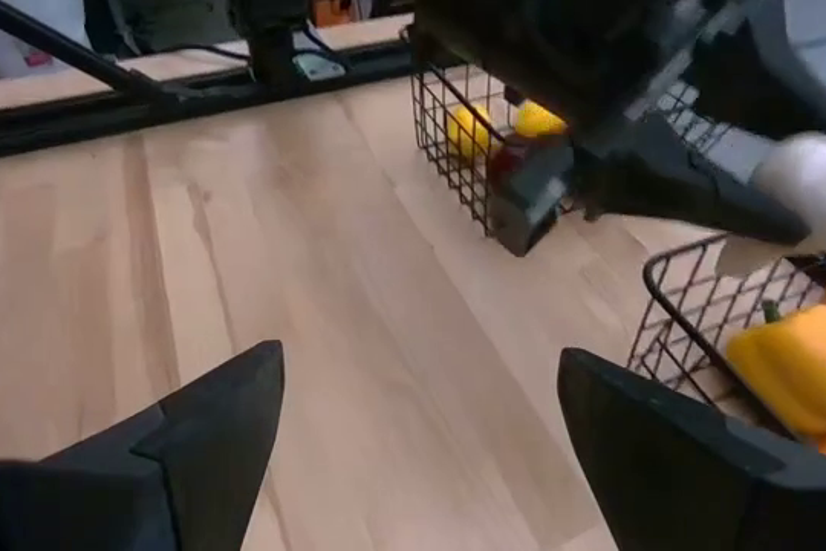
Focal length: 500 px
To reach the yellow pepper seen at (797,357), the hand has to go right.
In the pointing direction, the distance still to close between the jaws and the yellow pepper seen at (797,357) is 18.1 centimeters.
